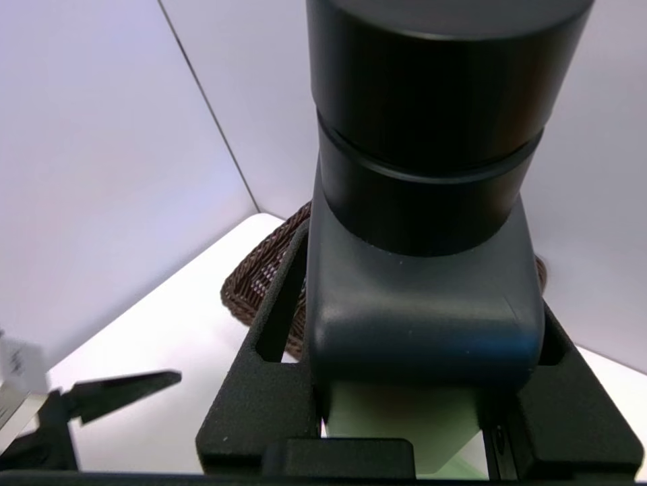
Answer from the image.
Of the pair the dark green pump bottle @ (425, 297) and the point at (259, 28), the one farther out is the point at (259, 28).
Measured from the camera, the farther of the point at (600, 345) and the point at (203, 67) is the point at (203, 67).
Looking through the camera, the point at (552, 248) is about 36.9 cm away.
The vector from the point at (600, 345) to the point at (104, 255) has a length of 62.3 cm.
